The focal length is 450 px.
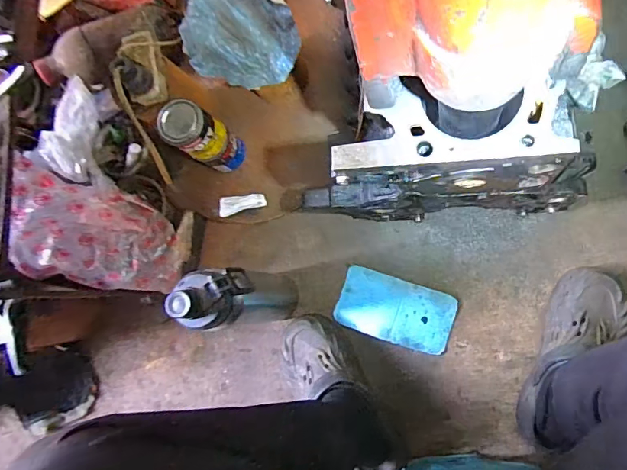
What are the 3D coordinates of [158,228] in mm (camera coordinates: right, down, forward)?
(-233, -10, 739)

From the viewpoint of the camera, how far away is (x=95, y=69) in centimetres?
80.7

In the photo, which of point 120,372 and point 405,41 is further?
point 120,372

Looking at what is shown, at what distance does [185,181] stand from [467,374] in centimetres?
56.4

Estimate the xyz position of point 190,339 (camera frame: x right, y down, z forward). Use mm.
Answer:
(-205, 180, 815)

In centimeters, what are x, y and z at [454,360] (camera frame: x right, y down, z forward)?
(22.3, 19.8, 67.7)

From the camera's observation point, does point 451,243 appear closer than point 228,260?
Yes

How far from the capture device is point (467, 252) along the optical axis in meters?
0.689

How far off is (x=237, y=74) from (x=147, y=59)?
0.124 meters

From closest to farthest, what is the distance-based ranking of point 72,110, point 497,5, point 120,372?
1. point 497,5
2. point 72,110
3. point 120,372

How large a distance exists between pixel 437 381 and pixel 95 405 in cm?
60.6

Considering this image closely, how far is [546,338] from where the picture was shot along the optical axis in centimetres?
62.0

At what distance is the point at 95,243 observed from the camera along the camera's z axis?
741mm

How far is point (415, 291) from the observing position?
0.695 m

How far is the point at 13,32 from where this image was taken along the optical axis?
0.486 m

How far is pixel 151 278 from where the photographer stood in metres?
0.745

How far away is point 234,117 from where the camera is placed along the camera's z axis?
902mm

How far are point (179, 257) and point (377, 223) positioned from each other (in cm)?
32.8

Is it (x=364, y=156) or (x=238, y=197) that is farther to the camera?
(x=238, y=197)

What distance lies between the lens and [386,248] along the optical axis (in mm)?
733

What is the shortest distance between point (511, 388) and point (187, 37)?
691 mm

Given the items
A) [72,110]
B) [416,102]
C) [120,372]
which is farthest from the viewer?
[120,372]

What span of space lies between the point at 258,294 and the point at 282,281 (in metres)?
0.045
